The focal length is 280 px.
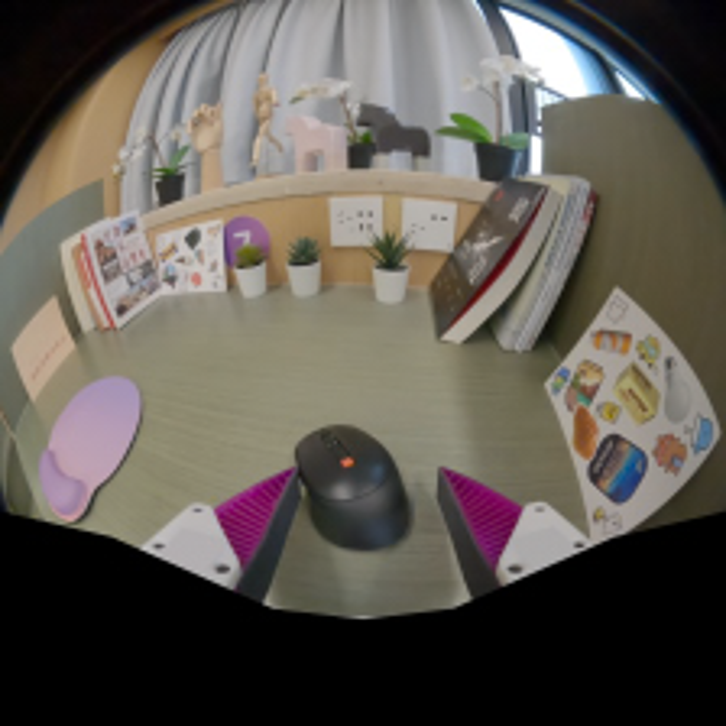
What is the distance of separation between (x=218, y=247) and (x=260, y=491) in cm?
51.8

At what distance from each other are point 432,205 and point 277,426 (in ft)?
1.30

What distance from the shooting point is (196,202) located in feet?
1.42

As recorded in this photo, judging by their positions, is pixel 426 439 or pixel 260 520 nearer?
pixel 260 520

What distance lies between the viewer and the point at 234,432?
244 mm

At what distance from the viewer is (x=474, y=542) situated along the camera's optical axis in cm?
8.0

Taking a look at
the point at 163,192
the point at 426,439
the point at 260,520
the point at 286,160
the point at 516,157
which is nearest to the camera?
the point at 260,520

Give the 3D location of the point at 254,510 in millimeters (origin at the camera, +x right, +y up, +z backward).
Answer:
(-49, -66, -107)

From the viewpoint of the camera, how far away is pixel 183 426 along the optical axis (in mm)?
246

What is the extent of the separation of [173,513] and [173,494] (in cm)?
2.0

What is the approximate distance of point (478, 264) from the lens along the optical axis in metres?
0.33

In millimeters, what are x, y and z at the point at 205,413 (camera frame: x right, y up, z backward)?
(-166, -54, -262)

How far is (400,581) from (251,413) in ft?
0.67

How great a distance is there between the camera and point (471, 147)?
583 millimetres

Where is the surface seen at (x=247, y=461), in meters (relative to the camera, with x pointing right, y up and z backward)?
(-0.100, -0.086, -0.220)

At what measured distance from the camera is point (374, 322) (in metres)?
0.40

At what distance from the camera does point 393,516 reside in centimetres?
15.0

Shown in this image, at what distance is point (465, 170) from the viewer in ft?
2.12

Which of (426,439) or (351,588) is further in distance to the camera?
(426,439)

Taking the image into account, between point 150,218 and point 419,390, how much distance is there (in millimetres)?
691

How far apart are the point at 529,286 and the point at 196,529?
1.212 feet

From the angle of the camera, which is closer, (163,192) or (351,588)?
(351,588)

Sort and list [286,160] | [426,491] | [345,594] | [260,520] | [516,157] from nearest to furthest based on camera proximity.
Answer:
[260,520] < [345,594] < [426,491] < [516,157] < [286,160]
